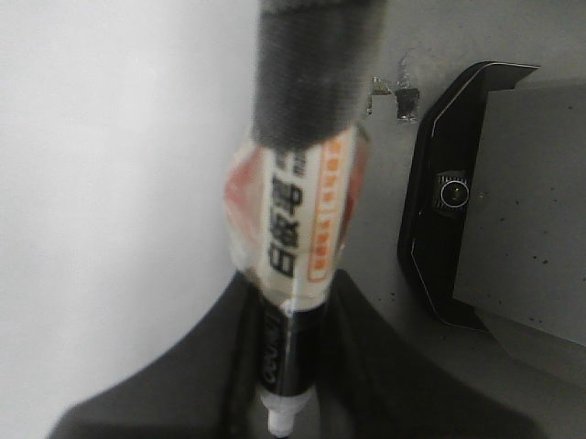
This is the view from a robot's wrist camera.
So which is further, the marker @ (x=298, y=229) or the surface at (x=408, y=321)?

The surface at (x=408, y=321).

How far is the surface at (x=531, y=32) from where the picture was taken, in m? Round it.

0.91 m.

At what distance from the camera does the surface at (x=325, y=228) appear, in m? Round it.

0.09 m.

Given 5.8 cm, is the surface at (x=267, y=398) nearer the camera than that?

No.

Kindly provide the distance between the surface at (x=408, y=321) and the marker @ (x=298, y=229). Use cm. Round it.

91 cm.

